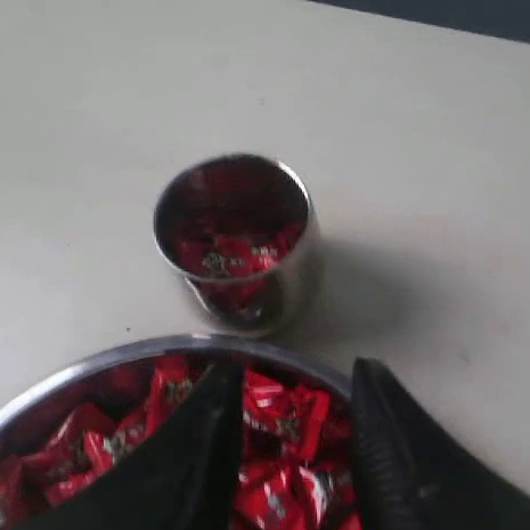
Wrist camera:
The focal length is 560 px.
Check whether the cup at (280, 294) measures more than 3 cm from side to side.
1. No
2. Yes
2
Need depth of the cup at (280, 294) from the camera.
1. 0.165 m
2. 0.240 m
2
